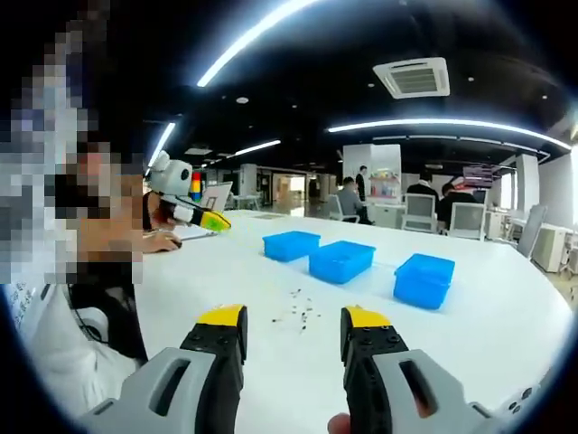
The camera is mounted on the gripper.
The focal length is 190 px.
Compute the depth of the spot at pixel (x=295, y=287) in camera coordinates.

~0.407 metres

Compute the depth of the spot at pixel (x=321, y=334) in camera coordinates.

~0.250 metres

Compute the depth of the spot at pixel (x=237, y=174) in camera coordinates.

~5.000 metres

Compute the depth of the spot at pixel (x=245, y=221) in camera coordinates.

~1.303 metres

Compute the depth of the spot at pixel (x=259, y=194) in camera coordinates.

~4.804 metres

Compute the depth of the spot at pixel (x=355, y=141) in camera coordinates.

~4.695 metres

